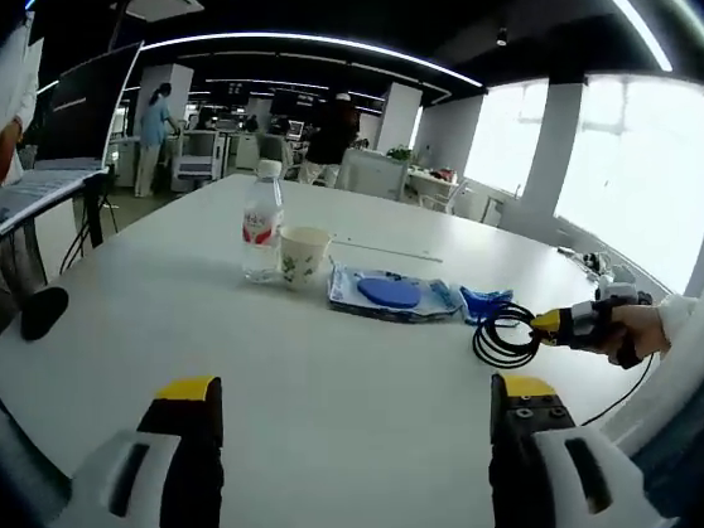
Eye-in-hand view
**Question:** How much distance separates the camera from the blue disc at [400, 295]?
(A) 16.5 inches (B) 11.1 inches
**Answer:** (A) 16.5 inches

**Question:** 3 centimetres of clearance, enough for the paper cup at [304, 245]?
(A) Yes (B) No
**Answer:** (B) No

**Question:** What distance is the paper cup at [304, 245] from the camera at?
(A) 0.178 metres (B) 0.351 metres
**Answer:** (B) 0.351 metres

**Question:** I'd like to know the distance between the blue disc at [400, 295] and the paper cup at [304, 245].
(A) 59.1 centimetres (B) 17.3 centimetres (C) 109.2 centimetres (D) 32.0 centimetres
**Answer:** (B) 17.3 centimetres

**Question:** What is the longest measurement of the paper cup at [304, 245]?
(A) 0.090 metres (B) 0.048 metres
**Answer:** (A) 0.090 metres

